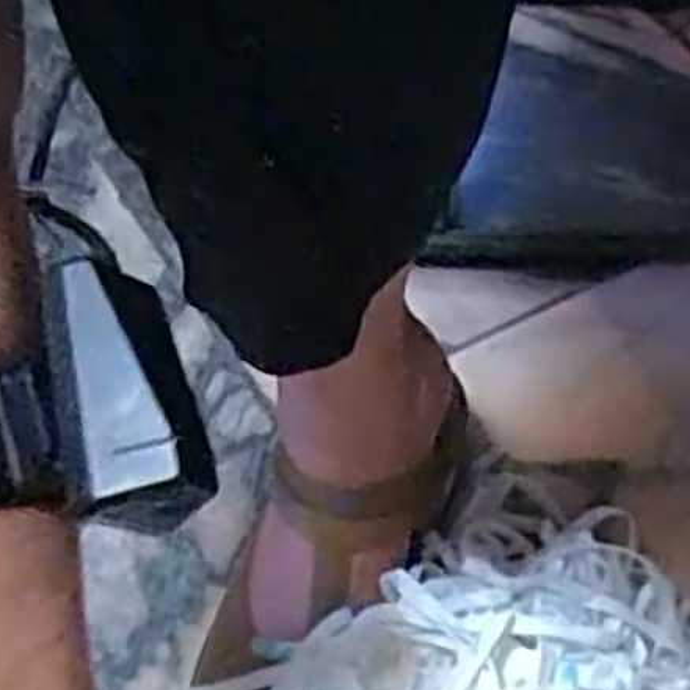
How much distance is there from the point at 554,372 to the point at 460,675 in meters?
0.273

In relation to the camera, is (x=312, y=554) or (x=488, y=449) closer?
(x=312, y=554)

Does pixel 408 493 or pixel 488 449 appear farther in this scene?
pixel 488 449

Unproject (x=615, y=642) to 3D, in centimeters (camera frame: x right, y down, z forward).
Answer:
(11.0, 12.1, 47.2)

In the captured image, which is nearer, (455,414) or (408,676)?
(408,676)

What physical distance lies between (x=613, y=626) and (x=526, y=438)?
173 millimetres

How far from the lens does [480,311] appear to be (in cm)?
69.5

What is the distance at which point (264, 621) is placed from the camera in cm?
52.5

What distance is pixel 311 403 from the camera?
0.520 m

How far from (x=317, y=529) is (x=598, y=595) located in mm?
123

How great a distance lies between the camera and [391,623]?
0.478 meters

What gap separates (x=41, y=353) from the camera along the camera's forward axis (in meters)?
0.316

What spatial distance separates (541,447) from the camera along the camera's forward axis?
0.636 m

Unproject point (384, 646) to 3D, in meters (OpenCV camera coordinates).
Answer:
(0.015, 0.115, 0.449)

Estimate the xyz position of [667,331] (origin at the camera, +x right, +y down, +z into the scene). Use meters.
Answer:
(0.190, -0.008, 0.694)

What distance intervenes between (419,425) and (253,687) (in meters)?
0.135

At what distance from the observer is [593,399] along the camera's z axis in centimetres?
65.7

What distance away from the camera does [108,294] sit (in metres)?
0.316

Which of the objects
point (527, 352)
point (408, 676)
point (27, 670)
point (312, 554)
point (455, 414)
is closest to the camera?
point (27, 670)

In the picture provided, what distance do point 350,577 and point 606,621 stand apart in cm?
11.0

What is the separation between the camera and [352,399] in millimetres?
516

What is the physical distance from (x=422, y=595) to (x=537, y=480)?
0.167m

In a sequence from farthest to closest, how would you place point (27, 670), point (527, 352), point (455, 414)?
point (527, 352) → point (455, 414) → point (27, 670)
